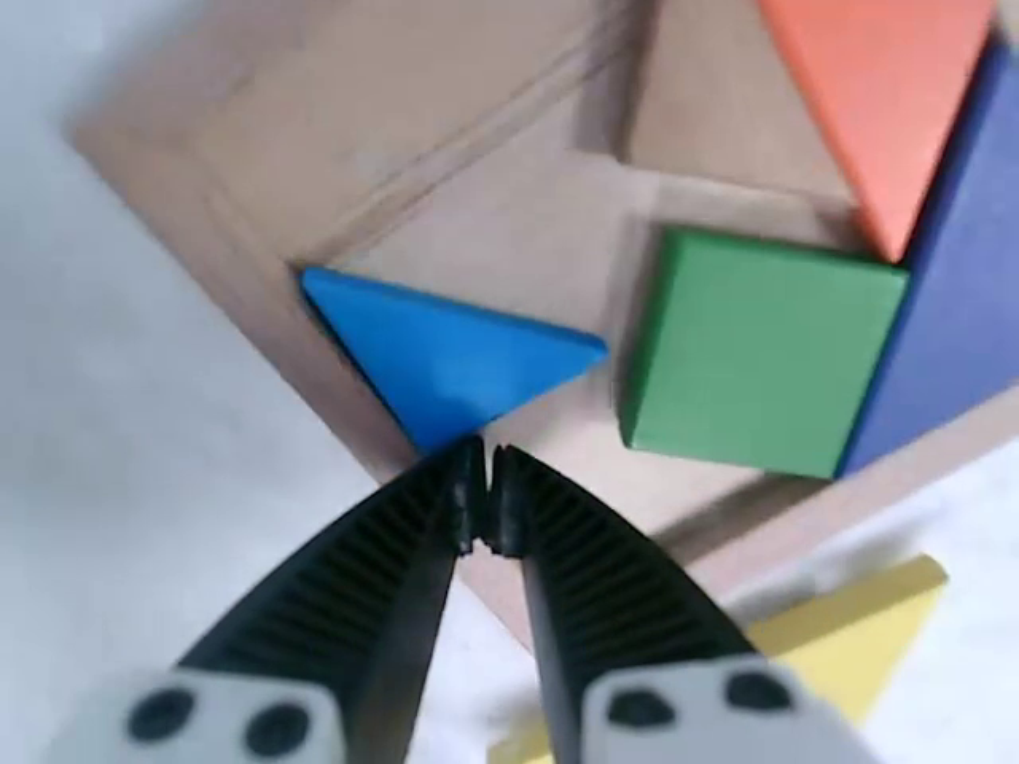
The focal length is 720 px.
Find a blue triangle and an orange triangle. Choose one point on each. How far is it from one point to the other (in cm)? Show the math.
Blue triangle: pixel (438, 358), depth ≈ 12.4 cm
Orange triangle: pixel (884, 96), depth ≈ 10.4 cm
Difference in the image plane ≈ 7.6 cm
Depth difference = 12.4 − 10.4 = 2.0 cm
Distance = √(difference in the image plane² + depth difference²) = √(7.6² + 2.0²) = 7.9 cm
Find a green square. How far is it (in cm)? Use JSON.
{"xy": [757, 352], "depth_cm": 12.0}
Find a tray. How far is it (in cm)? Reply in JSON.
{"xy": [241, 144], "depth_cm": 11.2}
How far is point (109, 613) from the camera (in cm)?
14.7
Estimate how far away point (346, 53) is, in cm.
10.7
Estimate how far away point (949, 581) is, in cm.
14.7
